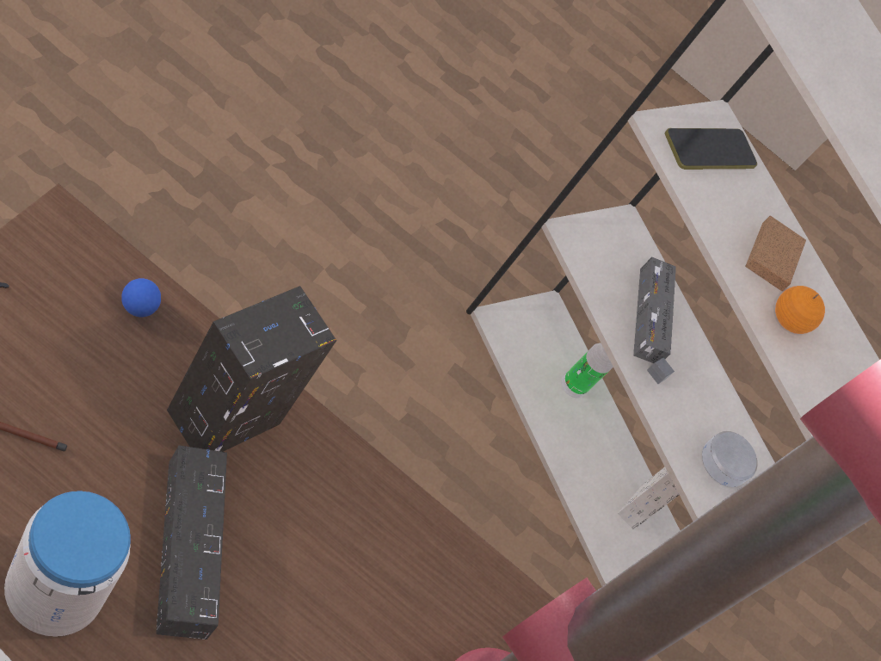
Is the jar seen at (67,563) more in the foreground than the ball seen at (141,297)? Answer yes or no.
Yes
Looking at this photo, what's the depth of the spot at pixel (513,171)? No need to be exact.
About 2.8 metres
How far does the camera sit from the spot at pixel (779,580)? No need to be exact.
About 2.5 metres
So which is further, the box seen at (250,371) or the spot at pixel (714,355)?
The spot at pixel (714,355)
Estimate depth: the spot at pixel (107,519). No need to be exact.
About 1.2 metres
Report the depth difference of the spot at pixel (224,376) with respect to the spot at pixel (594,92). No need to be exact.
About -1.7 metres
